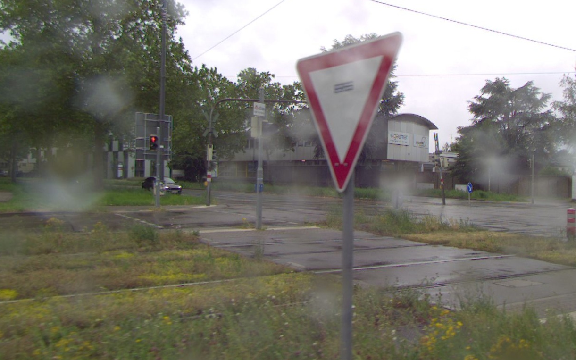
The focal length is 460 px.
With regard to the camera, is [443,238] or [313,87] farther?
[443,238]

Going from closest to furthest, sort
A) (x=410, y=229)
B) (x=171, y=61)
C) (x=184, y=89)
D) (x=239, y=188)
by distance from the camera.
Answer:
(x=410, y=229) → (x=171, y=61) → (x=184, y=89) → (x=239, y=188)

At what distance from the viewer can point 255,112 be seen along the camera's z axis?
12647 mm

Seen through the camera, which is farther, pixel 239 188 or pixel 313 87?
pixel 239 188

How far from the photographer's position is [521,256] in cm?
859

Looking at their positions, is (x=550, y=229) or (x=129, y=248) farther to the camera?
(x=550, y=229)

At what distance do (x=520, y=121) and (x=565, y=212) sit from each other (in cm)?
6591

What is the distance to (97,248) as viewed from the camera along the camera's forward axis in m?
8.67

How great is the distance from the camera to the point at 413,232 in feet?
37.9

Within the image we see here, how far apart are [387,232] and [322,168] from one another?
10.0 metres

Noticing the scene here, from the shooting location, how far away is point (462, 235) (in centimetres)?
1103

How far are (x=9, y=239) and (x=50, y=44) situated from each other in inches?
989

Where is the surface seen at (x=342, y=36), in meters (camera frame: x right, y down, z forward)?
(0.27, -0.69, 2.28)

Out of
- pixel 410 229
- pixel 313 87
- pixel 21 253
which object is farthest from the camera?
pixel 410 229

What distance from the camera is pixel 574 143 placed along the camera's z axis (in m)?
43.6

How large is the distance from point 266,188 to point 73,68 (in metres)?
18.1

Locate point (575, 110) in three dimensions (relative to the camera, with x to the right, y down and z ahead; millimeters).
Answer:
(29344, -6841, 44434)

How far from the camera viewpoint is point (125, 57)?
93.4 ft

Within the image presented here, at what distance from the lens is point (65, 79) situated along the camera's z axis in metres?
31.8

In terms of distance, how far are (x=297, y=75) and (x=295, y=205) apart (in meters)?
0.73

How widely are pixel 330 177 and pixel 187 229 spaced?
941 cm

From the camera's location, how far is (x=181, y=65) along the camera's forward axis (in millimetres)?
33172

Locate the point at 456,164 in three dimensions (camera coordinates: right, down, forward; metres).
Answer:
(18.17, -1.60, 48.39)
